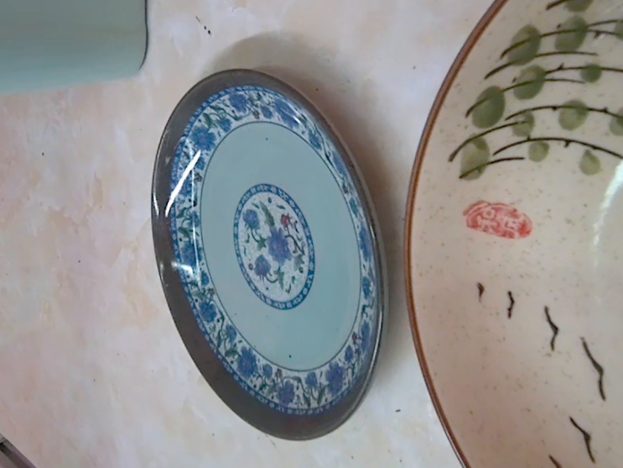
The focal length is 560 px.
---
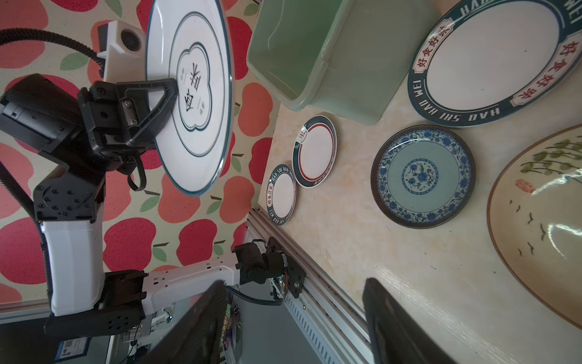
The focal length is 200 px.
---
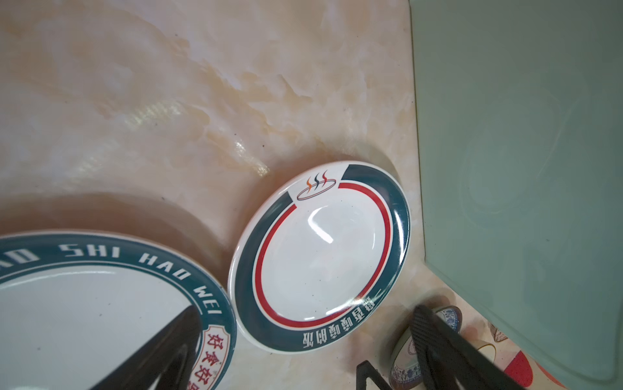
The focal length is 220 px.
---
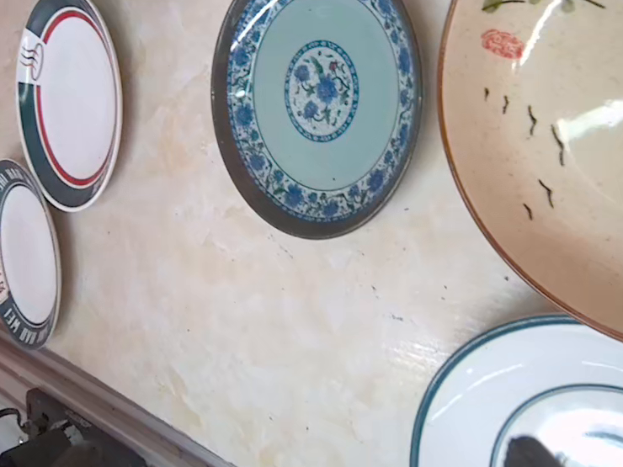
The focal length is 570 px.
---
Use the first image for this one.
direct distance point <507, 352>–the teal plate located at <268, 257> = 118 millimeters.
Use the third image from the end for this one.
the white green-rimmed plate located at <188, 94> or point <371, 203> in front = The white green-rimmed plate located at <188, 94>.
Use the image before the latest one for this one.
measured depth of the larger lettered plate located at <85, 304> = 134 millimeters.
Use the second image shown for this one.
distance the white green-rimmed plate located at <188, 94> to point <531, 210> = 377 millimeters.
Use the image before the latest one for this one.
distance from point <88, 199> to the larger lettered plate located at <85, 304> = 63 millimeters.
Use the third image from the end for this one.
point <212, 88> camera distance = 166 millimeters.
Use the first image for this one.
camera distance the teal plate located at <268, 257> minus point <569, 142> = 104 millimeters.
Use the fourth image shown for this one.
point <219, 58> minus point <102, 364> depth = -182 millimeters.
